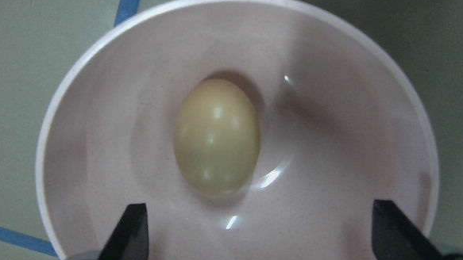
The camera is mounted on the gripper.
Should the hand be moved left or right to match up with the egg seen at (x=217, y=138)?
Left.
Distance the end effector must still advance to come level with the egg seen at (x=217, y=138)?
11 millimeters.
